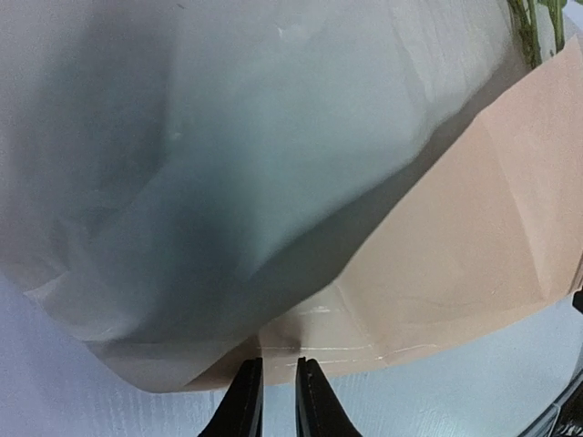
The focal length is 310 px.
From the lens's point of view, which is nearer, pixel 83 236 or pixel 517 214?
pixel 83 236

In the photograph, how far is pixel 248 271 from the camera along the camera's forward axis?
107 millimetres

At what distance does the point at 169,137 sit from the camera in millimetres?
95

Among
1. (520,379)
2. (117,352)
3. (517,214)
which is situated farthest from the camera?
(520,379)

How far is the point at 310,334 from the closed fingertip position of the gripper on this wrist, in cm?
2.6

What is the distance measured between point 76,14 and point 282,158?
96mm

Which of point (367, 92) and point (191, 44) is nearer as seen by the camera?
point (191, 44)

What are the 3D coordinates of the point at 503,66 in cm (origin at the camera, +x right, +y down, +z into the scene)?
(15.0, -10.0, 15.9)

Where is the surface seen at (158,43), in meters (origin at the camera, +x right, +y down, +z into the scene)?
(-0.043, -0.059, 0.091)

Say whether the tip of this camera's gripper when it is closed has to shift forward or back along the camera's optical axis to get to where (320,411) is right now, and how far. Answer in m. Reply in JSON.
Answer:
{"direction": "back", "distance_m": 0.032}

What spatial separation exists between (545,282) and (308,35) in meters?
0.266

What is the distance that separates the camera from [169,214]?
0.096 m

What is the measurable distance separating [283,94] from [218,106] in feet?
0.081

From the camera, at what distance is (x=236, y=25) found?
9.9 cm

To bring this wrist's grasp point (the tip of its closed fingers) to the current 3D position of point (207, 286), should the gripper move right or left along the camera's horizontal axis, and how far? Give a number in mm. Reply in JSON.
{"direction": "left", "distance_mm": 27}

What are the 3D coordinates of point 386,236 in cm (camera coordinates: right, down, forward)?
(4.4, 1.0, 12.7)

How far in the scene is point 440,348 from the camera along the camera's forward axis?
14.7 cm

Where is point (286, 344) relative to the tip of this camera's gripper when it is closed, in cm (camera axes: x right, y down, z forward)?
(0.1, 0.0, 2.0)

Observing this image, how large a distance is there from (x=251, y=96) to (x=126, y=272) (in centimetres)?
7.4

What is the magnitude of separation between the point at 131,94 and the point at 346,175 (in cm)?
8.4

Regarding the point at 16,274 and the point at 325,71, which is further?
the point at 325,71

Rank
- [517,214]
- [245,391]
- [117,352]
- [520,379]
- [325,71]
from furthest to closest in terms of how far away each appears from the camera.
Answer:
1. [520,379]
2. [517,214]
3. [325,71]
4. [117,352]
5. [245,391]

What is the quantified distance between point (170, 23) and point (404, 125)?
4.12 inches

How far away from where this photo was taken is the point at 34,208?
8.0cm

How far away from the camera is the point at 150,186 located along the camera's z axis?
0.094 meters

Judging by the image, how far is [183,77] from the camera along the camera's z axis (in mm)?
95

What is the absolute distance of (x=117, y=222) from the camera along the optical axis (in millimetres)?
91
